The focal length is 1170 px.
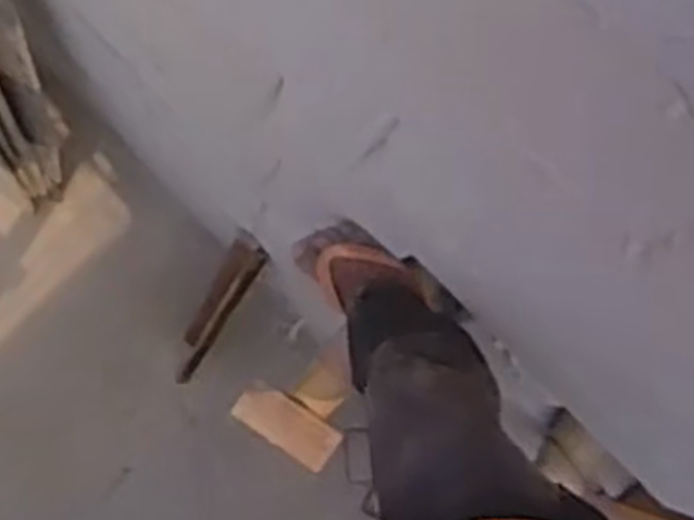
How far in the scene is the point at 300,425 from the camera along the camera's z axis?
148.0cm

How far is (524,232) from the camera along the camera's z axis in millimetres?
925

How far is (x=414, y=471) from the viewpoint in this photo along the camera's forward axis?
890 millimetres

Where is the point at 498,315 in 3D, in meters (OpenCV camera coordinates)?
(0.158, 0.058, 1.290)

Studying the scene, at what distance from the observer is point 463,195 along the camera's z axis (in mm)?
967

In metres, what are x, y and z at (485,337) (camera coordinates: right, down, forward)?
(0.156, 0.088, 1.385)

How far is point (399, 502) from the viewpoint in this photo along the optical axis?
2.908 ft

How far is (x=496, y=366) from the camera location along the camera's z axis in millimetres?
1415

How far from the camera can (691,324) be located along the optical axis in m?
0.780

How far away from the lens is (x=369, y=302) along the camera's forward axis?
140.9cm

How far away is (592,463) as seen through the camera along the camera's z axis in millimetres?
1561

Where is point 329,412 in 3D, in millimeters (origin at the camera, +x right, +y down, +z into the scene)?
(-25, 193, 1507)
